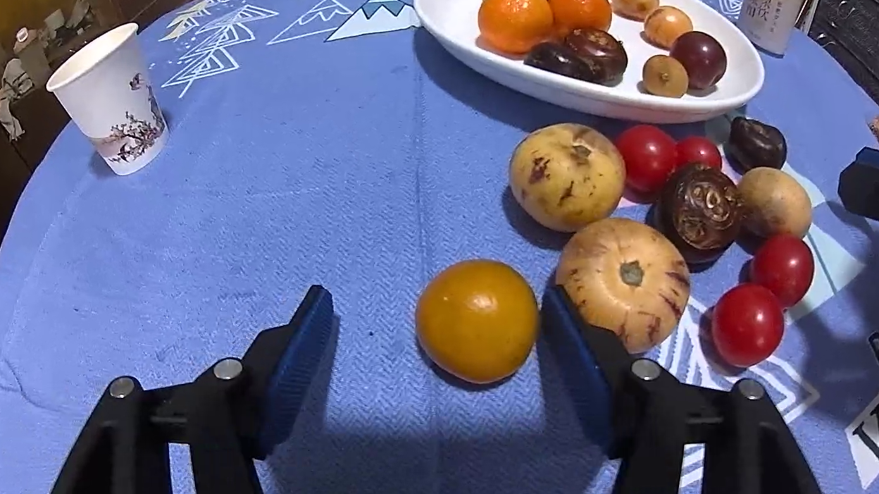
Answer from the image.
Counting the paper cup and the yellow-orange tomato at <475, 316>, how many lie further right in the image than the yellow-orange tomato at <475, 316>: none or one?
None.
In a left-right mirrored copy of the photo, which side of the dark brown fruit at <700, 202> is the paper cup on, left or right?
Right.
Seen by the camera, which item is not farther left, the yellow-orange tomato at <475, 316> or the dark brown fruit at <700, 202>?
The dark brown fruit.
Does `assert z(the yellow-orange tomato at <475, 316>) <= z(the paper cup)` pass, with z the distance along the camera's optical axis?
Yes.
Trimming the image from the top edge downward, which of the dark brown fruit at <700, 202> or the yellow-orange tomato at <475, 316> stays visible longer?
The yellow-orange tomato.
